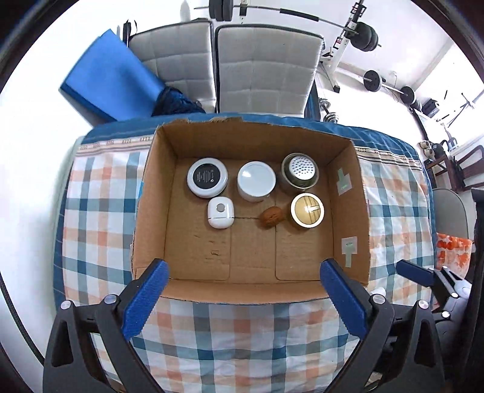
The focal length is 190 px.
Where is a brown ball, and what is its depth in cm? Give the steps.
Pixel: (271, 216)
Edge pixels: (260, 222), (282, 211)
Size in the image = sqrt((282 - 260)**2 + (222 - 211)**2) = 25 px
Real size ~ 4.2 cm
Depth = focal length * real size / size in the image = 190 * 4.2 / 25 = 31.9 cm
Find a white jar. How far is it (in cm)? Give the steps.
Pixel: (256, 178)
Edge pixels: (256, 161), (256, 201)
Size in the image = 201 - 161 = 40 px
Real size ~ 7.1 cm
Depth = focal length * real size / size in the image = 190 * 7.1 / 40 = 33.7 cm
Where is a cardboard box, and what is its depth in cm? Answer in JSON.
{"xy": [242, 264], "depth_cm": 30.5}
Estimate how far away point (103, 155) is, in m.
0.341
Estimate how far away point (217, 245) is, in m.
0.310
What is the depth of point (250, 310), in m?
0.283
